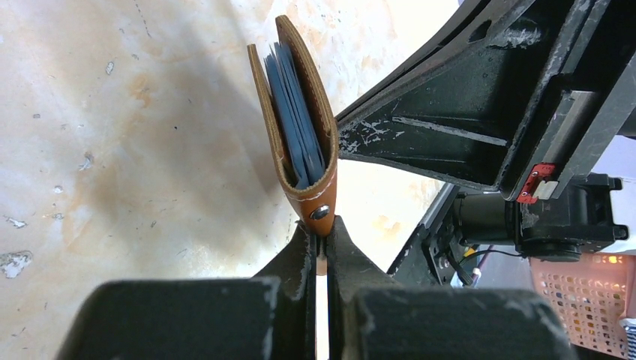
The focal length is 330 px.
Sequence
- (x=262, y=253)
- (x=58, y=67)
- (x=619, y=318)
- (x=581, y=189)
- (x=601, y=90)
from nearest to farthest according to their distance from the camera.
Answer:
(x=601, y=90) → (x=58, y=67) → (x=262, y=253) → (x=581, y=189) → (x=619, y=318)

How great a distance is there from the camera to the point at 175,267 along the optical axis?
15.7 cm

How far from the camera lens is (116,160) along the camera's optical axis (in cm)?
14.1

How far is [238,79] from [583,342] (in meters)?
0.880

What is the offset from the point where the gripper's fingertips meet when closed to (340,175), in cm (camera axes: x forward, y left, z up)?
(10.8, -1.4, 2.3)

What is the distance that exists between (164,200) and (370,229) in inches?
6.93

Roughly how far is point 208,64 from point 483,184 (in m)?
0.152

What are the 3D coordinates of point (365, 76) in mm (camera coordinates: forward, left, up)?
(292, -38, 93)

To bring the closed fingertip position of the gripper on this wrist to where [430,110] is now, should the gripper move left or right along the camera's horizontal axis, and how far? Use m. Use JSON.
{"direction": "right", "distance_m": 0.045}

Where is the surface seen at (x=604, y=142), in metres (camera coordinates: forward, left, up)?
(0.112, -0.098, 0.013)

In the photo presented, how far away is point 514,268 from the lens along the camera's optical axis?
622 mm

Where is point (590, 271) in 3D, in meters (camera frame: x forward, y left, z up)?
(0.630, -0.526, -0.179)

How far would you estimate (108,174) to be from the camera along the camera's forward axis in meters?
0.138

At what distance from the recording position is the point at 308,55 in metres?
0.111

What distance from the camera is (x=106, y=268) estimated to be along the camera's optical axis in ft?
0.444

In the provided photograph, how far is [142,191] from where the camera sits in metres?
0.148

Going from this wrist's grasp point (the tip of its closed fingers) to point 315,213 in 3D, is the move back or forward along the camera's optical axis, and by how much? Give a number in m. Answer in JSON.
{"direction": "back", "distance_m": 0.049}

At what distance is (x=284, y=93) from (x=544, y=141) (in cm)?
9.5

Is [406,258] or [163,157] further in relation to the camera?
[406,258]

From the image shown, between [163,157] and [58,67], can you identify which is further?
[163,157]

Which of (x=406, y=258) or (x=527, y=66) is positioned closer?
(x=527, y=66)

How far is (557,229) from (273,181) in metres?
0.278

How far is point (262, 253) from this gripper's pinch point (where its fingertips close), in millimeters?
64

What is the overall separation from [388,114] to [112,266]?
0.135 m

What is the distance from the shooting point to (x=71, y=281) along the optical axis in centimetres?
12.6

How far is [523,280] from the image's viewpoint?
66.9cm

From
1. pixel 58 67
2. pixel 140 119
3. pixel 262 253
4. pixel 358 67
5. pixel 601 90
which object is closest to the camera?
pixel 601 90
